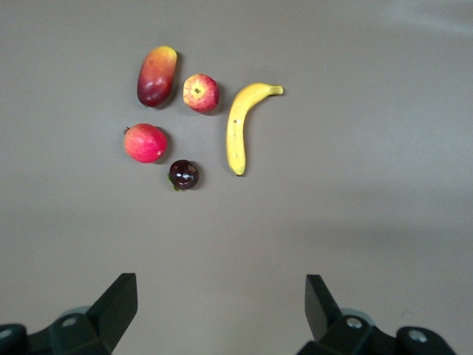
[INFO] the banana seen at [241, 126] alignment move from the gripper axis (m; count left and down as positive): (-0.01, -0.13)
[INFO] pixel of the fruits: [184, 174]
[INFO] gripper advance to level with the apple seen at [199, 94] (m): 0.38
